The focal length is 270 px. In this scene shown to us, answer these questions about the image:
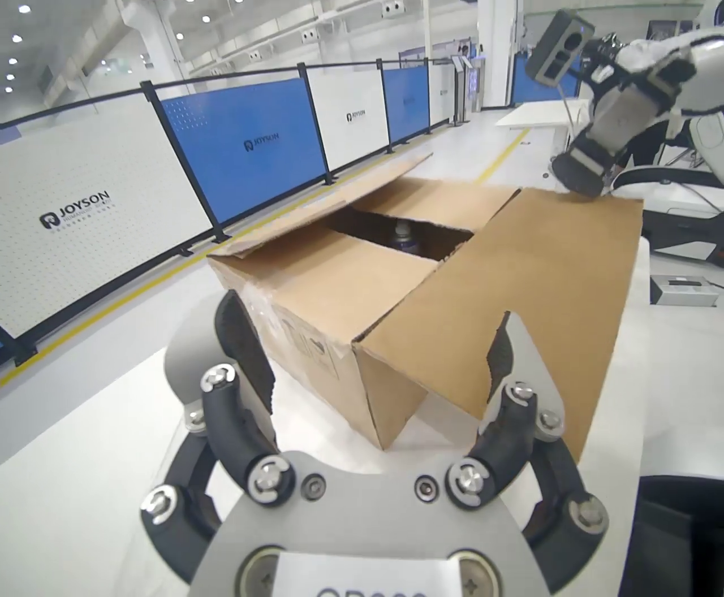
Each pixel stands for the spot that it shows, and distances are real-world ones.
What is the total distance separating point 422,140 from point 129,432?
4664 mm

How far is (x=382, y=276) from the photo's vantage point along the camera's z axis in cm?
22.2

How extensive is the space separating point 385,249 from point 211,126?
2.430 meters

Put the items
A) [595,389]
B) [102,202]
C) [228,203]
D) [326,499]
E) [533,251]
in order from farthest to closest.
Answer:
[228,203], [102,202], [533,251], [595,389], [326,499]

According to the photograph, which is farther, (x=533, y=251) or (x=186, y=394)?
(x=533, y=251)

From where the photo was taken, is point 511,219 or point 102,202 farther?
point 102,202

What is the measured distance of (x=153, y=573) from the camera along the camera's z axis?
20.8cm

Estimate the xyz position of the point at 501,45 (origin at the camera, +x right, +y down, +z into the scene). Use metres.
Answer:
(2.599, -5.003, 4.958)

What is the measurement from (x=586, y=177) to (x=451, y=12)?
22.939 ft

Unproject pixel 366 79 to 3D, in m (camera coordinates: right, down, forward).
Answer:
(-0.036, -2.512, 2.998)

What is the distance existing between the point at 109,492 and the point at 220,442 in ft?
1.188

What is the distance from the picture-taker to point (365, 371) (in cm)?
19.0

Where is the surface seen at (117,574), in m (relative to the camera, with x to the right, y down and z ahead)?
(-0.225, 0.246, 0.207)

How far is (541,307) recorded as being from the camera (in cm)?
17.4

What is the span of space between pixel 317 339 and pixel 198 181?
7.765 feet

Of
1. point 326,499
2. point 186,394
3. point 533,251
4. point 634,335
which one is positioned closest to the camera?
point 326,499

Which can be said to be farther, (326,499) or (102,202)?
(102,202)

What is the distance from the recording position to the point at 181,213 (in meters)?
1.929

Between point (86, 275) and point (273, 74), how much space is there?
2.174 metres

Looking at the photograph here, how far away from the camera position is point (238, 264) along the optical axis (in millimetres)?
275

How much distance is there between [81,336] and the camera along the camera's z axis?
1.469 m

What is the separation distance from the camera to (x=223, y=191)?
84.44 inches

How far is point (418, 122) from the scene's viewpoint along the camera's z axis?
156.34 inches
